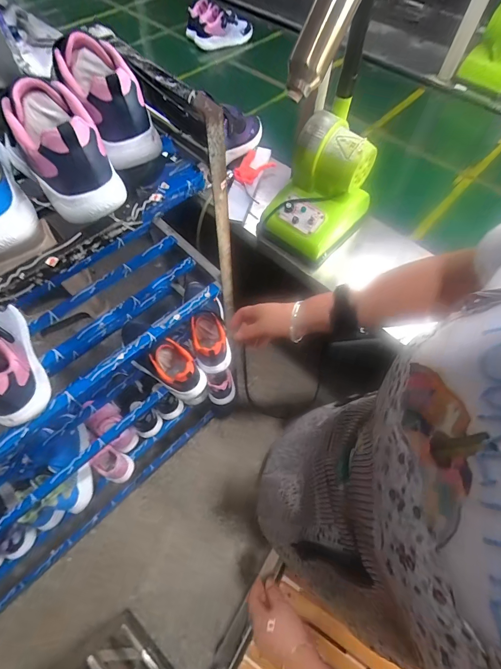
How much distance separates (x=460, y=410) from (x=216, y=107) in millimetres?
368

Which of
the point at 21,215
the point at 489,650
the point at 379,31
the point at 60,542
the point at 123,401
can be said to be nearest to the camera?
the point at 489,650

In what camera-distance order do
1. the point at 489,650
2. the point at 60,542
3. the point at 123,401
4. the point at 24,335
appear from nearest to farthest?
the point at 489,650, the point at 24,335, the point at 123,401, the point at 60,542

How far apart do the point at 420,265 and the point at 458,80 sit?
1.14m

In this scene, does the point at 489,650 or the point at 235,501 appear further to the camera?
the point at 235,501

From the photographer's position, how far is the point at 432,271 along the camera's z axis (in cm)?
39.4

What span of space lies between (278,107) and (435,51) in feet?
2.14

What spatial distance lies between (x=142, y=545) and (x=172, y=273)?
985 mm

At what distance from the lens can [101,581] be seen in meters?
1.06

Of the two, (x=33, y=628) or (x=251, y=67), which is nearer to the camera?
(x=33, y=628)

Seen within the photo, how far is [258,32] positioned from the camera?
4.807 feet

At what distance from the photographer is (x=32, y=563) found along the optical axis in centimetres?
102.8

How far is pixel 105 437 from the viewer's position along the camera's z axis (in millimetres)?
720

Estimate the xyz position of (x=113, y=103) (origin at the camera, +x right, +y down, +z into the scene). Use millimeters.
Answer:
(-143, -241, 340)

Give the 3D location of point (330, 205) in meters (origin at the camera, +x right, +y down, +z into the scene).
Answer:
(0.178, -0.288, 0.729)

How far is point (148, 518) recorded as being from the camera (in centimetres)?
113.3

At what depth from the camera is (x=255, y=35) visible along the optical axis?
4.926ft

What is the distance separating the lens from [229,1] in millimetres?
1391

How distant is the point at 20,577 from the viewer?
1.01 meters

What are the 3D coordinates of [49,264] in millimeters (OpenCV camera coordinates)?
(-207, -72, 335)

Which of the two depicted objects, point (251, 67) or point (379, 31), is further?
point (379, 31)

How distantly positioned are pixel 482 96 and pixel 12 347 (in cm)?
156.5

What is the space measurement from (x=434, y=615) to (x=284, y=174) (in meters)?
0.95
